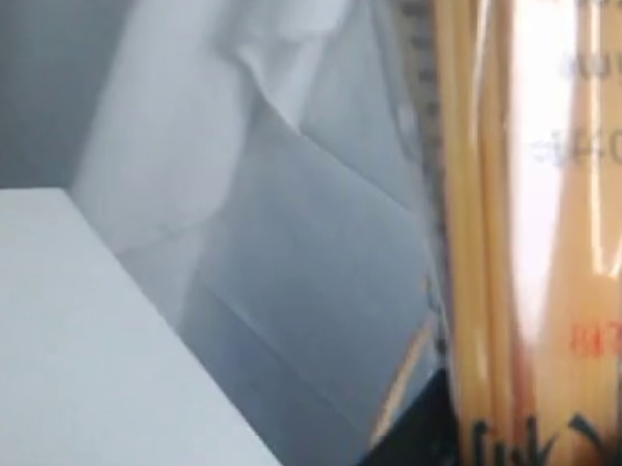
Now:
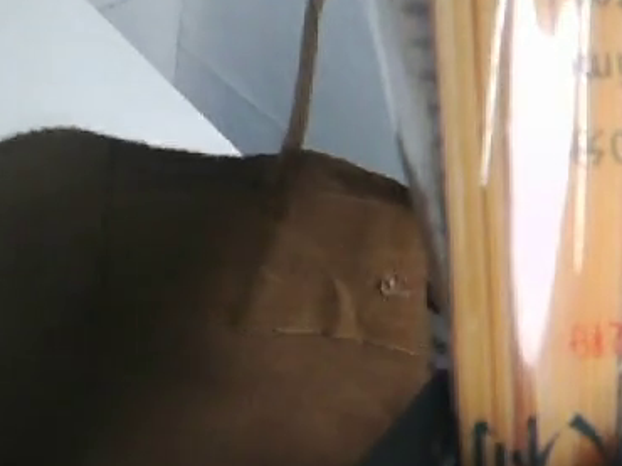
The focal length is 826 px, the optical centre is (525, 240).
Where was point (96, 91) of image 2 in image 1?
[120, 349]
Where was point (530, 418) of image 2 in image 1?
moved
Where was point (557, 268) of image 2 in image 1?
moved
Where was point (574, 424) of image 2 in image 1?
moved
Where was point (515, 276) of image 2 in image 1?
moved
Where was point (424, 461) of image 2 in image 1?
on the gripper
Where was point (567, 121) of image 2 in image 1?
moved
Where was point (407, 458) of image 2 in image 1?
on the gripper
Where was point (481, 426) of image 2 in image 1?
on the gripper
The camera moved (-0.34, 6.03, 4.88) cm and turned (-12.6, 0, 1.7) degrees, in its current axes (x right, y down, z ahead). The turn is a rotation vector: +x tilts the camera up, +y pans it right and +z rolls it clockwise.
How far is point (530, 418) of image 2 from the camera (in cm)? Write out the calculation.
Match in image 1: it moved, so can't triangulate
Depth by eye ≈ 10.1 cm
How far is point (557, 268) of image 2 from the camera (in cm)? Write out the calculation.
Match in image 1: it moved, so can't triangulate
Depth by eye ≈ 9.8 cm
